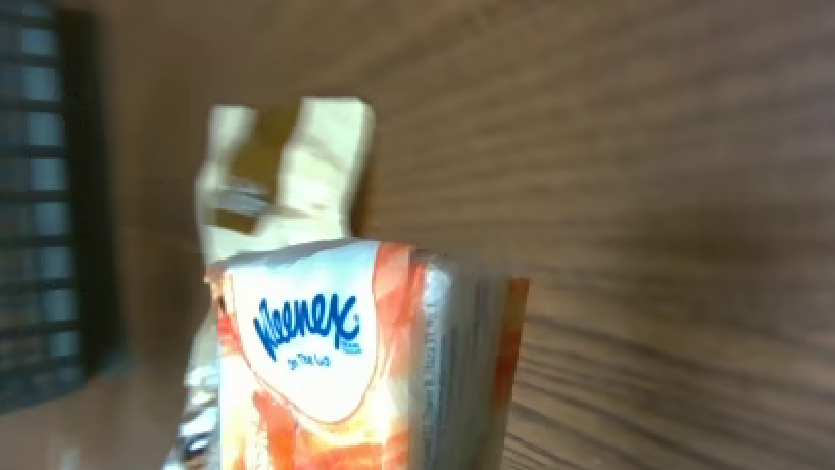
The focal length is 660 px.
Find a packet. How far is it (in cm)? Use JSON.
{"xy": [370, 327], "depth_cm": 9.4}
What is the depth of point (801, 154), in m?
0.14
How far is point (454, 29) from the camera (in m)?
0.22
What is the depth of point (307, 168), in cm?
27.9
